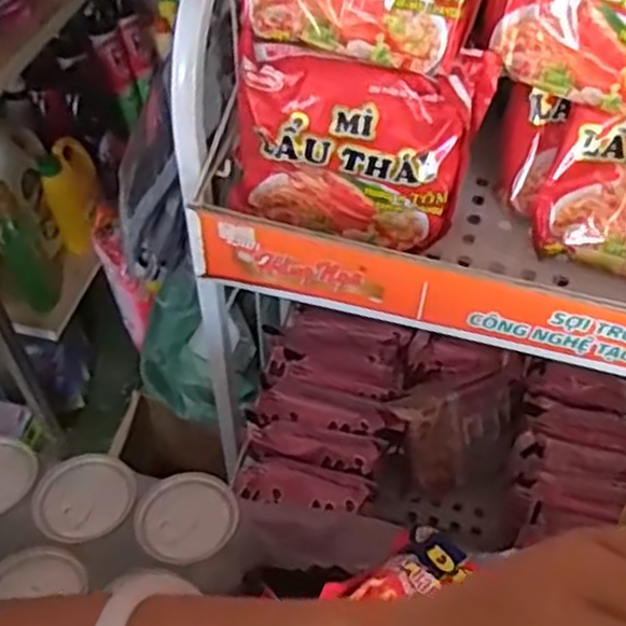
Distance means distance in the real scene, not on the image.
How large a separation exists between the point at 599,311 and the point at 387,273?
11.6 centimetres

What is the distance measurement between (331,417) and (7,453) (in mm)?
284

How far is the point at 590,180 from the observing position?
0.459 meters

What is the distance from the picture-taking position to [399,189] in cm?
45.7

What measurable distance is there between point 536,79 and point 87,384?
1.639m

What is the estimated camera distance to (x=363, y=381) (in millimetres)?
688

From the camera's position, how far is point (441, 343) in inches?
27.91

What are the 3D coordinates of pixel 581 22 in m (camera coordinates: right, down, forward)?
(0.146, -0.155, 0.430)

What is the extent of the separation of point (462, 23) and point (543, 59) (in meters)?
0.059

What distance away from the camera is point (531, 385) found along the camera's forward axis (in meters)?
0.691

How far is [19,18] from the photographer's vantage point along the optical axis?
1.429 metres

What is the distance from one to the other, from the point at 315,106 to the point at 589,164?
0.532 feet

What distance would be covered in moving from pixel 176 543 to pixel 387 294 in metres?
0.176

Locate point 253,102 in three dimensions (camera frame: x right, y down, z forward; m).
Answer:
(-0.030, -0.111, 0.442)

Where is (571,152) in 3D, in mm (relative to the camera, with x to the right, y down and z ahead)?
(153, -92, 461)

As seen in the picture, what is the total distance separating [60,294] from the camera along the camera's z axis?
169.0cm

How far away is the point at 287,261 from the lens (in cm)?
44.9

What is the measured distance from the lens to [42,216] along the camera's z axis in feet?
5.573
